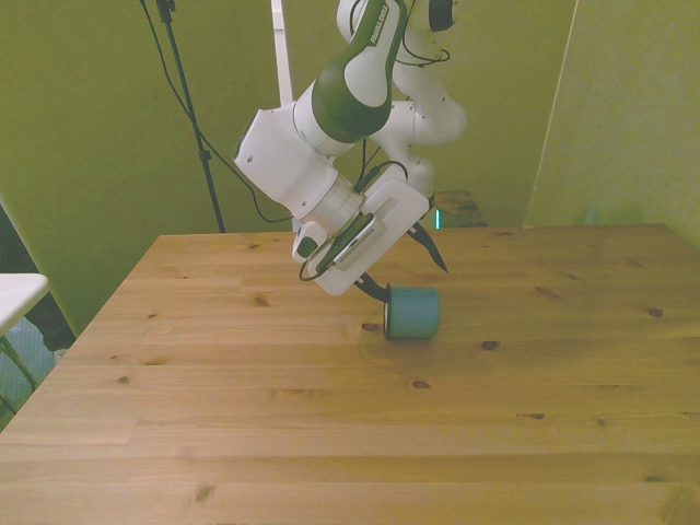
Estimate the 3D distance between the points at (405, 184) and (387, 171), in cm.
3.0
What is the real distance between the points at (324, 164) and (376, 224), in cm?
10.9
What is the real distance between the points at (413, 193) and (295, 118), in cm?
18.6
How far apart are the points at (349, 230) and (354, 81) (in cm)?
18.8
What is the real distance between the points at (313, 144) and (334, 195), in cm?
7.7
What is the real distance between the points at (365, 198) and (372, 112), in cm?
11.9
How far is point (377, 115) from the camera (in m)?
0.511
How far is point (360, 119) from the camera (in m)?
0.504
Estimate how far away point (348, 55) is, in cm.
50.5
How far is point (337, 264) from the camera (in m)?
0.620
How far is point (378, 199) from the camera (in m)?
0.580
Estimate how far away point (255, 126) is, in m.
0.522
